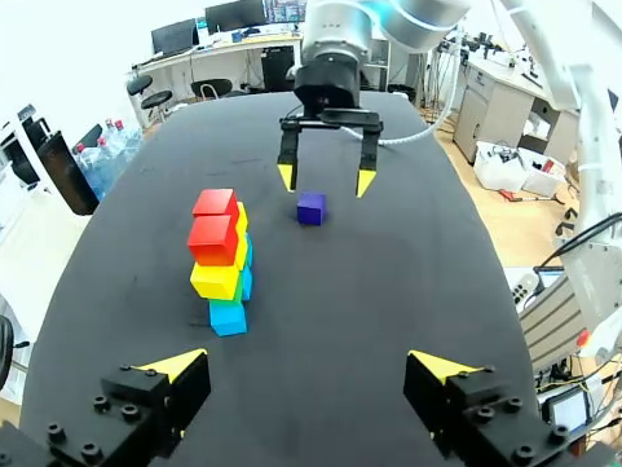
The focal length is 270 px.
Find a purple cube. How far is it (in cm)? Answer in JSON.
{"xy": [312, 210], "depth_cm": 33.8}
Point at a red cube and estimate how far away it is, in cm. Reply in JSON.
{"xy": [214, 237], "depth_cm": 19.5}
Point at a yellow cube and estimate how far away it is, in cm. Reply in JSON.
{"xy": [214, 282], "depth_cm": 20.6}
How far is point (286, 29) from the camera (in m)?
2.015
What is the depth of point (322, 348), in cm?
25.9
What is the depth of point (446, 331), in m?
0.258
